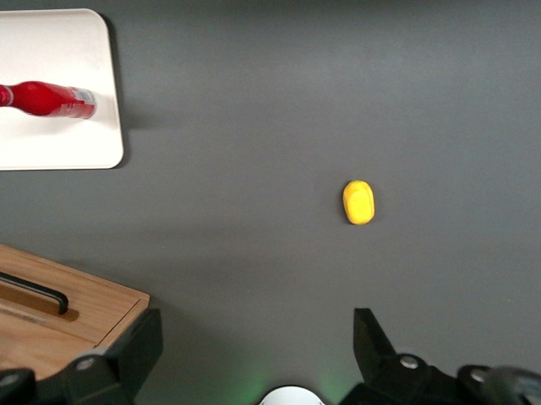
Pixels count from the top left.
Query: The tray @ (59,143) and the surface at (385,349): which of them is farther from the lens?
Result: the tray @ (59,143)
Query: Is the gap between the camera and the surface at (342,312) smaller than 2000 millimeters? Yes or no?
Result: yes
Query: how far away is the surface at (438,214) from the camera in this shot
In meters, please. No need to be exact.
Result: about 0.60 meters
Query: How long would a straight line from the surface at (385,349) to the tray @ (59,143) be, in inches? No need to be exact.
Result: about 27 inches
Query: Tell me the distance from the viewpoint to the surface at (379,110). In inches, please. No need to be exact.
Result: about 22 inches
